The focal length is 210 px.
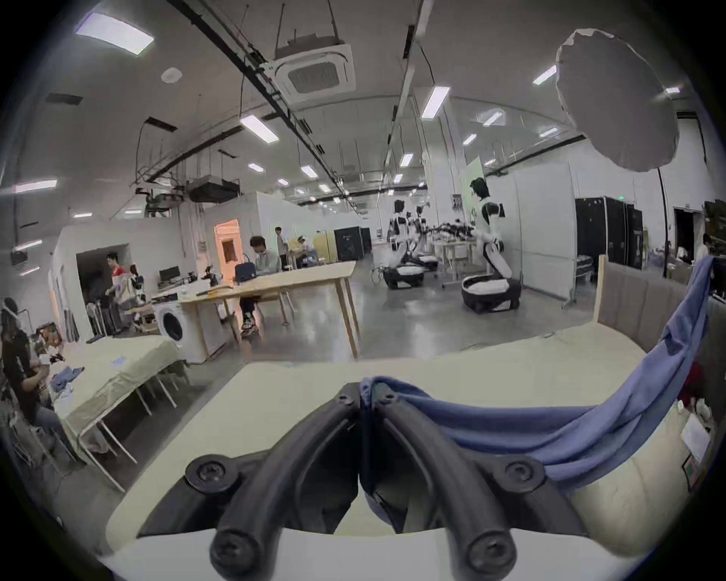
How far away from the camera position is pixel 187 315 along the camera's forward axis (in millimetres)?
1726

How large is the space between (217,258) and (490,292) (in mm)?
7889

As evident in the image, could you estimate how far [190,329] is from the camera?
1761 mm

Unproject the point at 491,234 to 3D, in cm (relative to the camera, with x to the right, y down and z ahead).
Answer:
(135.0, -60.1, 195.5)

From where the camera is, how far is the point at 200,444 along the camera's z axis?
0.456 meters

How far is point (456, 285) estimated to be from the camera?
3.376 meters

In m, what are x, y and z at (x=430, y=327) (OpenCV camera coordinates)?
(0.692, 0.377, 2.141)

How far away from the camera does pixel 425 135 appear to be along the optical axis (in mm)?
4631

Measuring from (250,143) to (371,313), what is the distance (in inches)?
279.99

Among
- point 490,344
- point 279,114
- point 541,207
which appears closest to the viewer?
point 490,344

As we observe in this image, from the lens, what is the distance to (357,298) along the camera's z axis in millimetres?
3632

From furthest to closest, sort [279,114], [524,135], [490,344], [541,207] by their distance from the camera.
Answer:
[524,135], [279,114], [541,207], [490,344]

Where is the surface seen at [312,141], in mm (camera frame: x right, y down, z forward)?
(-1857, -5525, 6531)

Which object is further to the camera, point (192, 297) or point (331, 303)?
point (331, 303)

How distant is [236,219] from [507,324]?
7479 millimetres

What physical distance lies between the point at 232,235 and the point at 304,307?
201.39 inches

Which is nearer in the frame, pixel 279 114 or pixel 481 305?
pixel 481 305

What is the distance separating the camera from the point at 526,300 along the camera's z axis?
2275 mm

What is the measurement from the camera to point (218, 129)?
3.760 m

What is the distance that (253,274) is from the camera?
2145 millimetres

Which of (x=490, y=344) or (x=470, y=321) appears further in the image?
(x=470, y=321)

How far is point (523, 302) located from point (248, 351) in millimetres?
3346

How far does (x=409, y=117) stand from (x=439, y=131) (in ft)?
4.330
